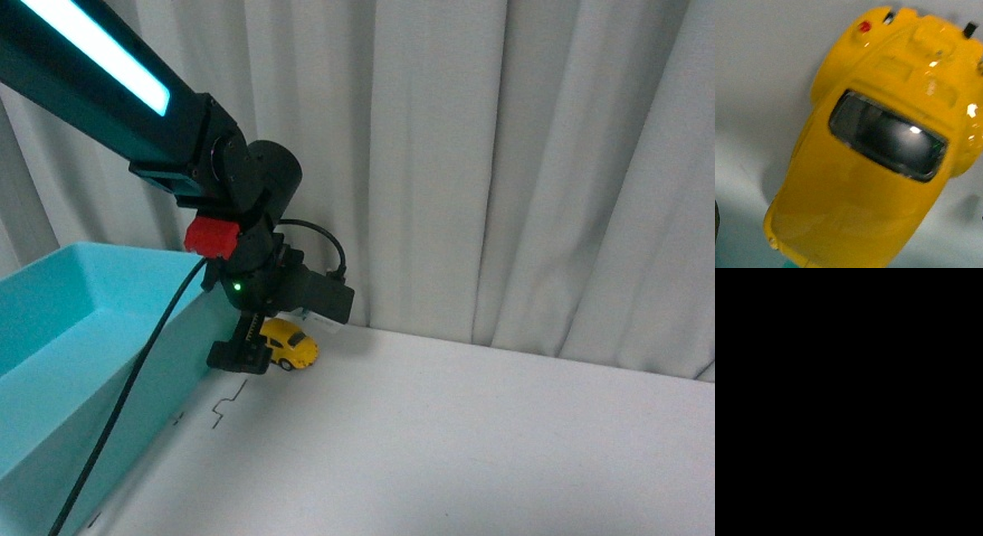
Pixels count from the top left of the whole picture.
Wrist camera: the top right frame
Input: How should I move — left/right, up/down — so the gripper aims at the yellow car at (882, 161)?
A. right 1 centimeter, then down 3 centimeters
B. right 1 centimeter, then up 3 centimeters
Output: B.
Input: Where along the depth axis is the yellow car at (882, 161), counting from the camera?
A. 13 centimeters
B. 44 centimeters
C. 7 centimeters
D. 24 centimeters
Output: C.
